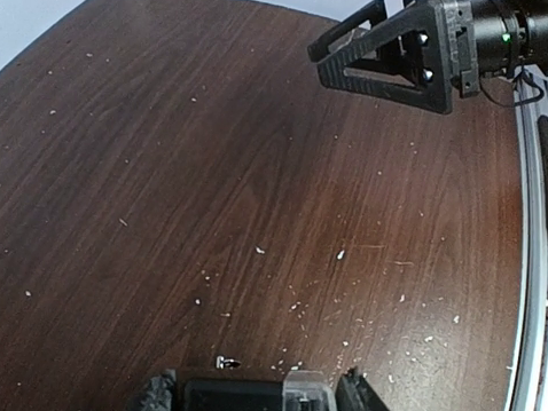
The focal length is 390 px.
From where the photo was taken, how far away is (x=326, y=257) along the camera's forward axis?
1.053ft

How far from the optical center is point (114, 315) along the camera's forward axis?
0.918 ft

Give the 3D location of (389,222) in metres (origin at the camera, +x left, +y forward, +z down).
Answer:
(-0.105, 0.343, 0.016)

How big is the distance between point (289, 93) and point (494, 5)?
255 millimetres

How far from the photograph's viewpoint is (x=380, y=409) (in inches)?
2.91

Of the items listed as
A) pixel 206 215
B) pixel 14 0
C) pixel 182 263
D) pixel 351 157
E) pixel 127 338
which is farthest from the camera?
pixel 14 0

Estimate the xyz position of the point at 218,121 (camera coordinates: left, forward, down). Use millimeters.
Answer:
(58, 396, -88)

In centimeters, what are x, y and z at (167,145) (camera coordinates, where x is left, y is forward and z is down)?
(10.6, 37.4, -6.0)

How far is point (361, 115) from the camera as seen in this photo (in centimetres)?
41.6

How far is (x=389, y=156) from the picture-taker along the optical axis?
0.386 meters

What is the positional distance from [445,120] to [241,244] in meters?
0.286

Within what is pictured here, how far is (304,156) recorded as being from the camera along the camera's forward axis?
1.241ft

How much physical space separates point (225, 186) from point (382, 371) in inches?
8.30

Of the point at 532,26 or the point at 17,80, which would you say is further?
the point at 17,80

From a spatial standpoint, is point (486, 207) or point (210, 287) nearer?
point (210, 287)

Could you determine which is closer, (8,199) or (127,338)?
(127,338)

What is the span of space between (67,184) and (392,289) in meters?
0.318

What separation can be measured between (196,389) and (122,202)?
28.5cm

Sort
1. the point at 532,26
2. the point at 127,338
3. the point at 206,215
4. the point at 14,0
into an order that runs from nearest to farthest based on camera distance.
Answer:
the point at 532,26 < the point at 127,338 < the point at 206,215 < the point at 14,0

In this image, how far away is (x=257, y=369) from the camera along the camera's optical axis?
10.55 inches

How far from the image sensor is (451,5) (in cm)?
18.2

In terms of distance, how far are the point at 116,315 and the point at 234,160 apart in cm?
18.1

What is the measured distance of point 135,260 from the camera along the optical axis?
307mm
